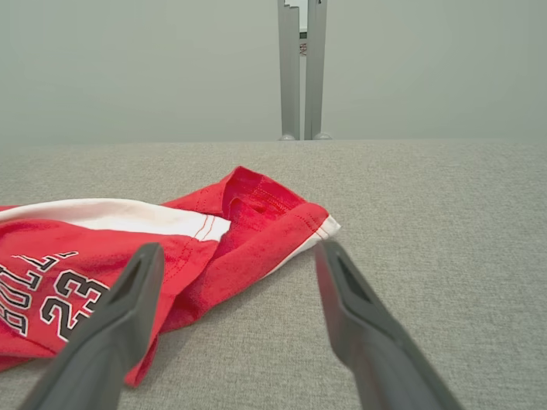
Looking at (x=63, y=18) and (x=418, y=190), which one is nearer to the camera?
(x=418, y=190)

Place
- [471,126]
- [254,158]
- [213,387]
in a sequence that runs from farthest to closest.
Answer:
[471,126] > [254,158] > [213,387]

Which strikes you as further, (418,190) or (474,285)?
(418,190)

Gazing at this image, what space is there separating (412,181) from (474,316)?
0.15m

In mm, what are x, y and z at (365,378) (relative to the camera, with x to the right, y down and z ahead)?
(18, 34, 76)

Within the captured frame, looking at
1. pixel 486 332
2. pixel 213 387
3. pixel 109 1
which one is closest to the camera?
pixel 213 387

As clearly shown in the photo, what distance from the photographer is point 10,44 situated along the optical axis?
72.1 cm

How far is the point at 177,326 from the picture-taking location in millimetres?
219

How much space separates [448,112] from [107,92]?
66.4 cm

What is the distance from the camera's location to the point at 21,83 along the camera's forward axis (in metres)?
0.77

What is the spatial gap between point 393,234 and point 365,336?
8.79 inches

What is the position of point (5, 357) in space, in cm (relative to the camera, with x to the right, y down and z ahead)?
(-15.4, 8.8, 19.8)

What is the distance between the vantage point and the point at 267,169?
388 mm

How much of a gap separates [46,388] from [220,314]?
175mm

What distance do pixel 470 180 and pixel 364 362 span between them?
327 millimetres

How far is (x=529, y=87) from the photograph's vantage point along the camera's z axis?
0.70 m

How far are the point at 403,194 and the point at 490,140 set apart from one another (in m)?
0.18

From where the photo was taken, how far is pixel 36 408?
0.183ft

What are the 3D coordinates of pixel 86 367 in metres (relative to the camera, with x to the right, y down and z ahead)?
(-0.034, 0.030, 0.065)

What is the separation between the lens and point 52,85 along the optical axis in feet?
2.50

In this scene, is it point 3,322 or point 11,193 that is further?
point 11,193

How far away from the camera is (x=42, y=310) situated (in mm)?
200

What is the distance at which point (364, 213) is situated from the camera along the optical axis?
31.5cm
